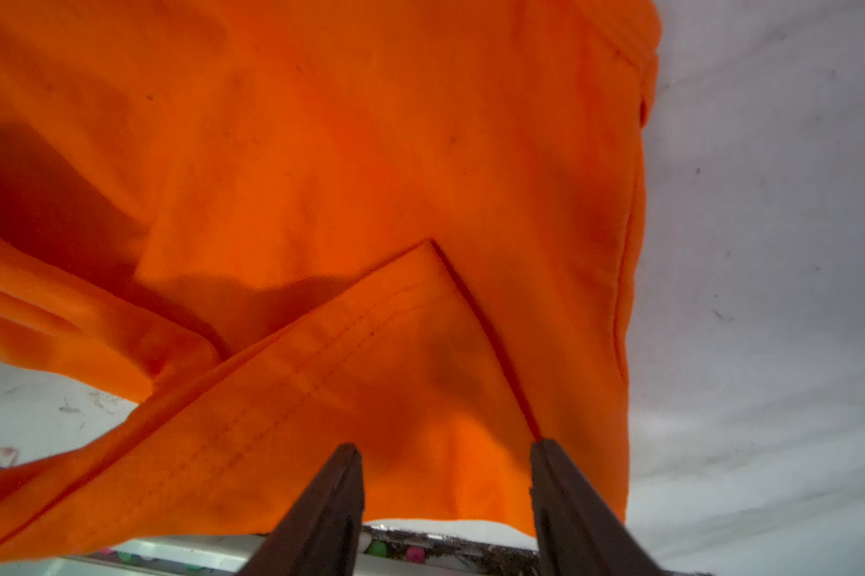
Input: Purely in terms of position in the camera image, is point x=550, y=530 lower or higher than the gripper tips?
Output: Lower.
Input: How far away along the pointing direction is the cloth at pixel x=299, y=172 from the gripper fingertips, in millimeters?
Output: 51 mm.
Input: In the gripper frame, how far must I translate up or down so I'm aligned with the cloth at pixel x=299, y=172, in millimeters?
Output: Up by 61 mm.
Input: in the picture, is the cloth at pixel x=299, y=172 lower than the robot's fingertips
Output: No.
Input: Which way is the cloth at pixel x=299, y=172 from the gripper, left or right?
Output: Left.
